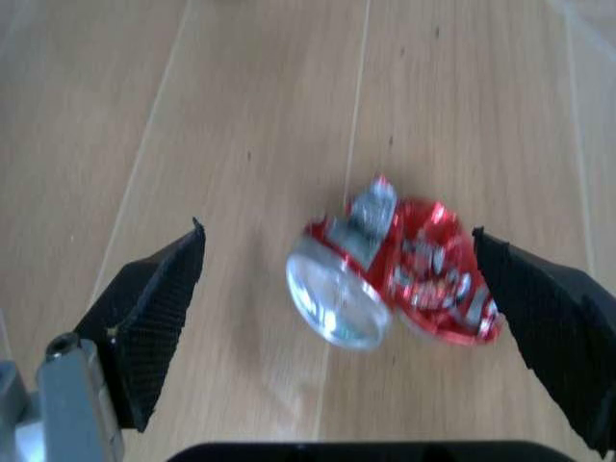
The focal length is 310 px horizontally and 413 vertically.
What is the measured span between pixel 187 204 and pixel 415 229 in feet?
0.495

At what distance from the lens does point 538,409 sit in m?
0.164

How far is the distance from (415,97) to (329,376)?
15.6 centimetres

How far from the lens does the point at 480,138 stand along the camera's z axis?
208 mm

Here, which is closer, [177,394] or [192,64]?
[177,394]

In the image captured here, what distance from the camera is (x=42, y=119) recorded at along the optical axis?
0.818 feet

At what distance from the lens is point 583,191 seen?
19.2 cm

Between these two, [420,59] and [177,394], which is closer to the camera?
[177,394]

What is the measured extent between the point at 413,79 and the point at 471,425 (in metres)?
0.174

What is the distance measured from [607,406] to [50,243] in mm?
291

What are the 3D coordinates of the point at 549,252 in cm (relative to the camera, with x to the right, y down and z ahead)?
(14.9, 0.9, 18.5)

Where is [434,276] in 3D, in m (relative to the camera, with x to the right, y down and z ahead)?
(0.070, 0.017, 0.165)

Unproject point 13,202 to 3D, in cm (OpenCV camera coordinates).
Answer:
(-21.8, -1.8, 23.1)

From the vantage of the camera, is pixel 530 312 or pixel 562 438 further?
pixel 562 438

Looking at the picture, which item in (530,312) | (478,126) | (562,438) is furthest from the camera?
(478,126)

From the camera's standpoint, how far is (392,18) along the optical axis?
0.242 metres

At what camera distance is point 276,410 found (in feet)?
0.580

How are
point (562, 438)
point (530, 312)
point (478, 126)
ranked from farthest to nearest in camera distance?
point (478, 126) → point (562, 438) → point (530, 312)

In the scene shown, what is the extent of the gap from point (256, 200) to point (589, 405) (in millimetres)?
179

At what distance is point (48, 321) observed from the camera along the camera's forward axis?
202 mm

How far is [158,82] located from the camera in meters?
0.248

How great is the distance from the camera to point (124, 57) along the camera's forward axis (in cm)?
25.9

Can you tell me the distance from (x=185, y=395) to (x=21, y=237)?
0.511 ft
